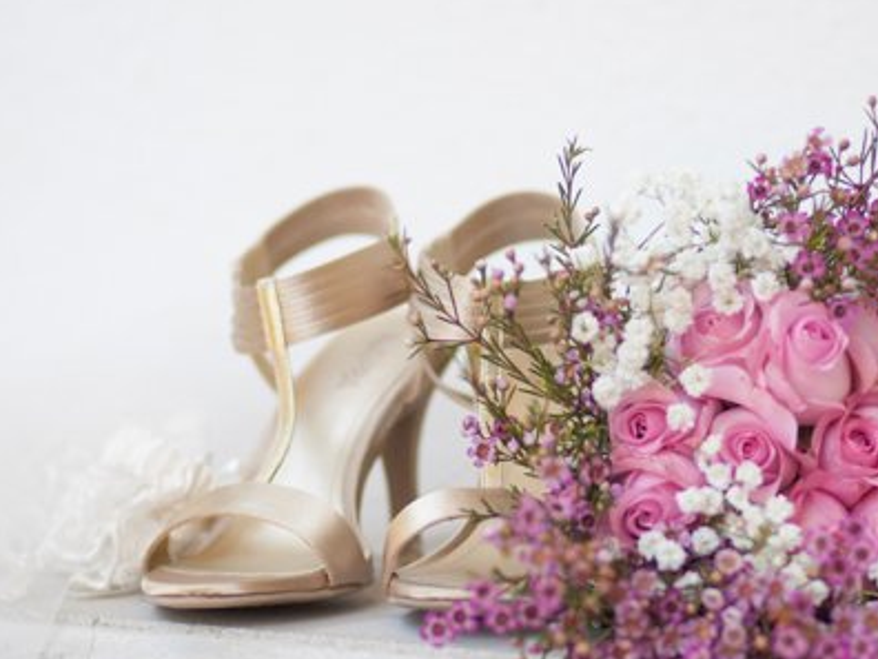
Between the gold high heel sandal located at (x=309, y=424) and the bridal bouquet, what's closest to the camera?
the bridal bouquet

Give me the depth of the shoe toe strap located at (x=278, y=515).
700 mm

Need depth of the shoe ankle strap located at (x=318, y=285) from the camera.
765 mm

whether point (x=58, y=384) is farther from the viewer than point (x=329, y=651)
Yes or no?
yes

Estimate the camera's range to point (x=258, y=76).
976 mm

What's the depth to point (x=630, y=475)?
656 mm

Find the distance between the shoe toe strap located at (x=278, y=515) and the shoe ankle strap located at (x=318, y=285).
120 mm

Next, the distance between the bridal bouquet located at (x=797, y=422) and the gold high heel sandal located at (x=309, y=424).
273 mm

